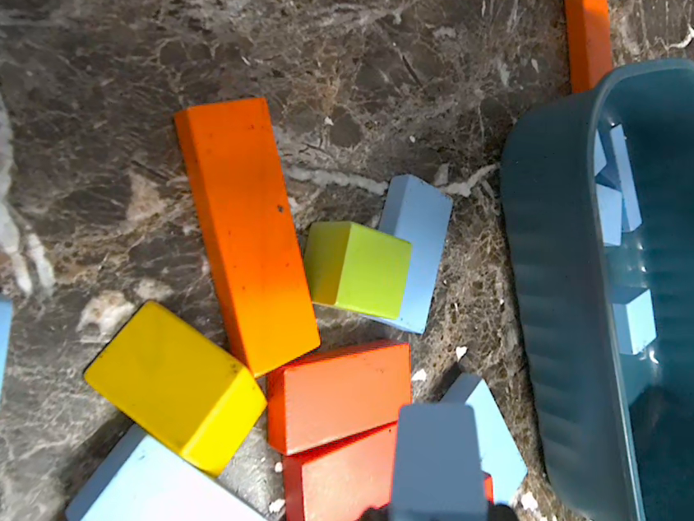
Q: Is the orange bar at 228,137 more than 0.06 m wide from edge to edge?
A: No
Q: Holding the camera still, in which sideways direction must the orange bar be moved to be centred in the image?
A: Right
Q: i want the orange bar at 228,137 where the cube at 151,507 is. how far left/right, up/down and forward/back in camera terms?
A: 0.015 m to the left, 0.107 m down and 0.021 m back
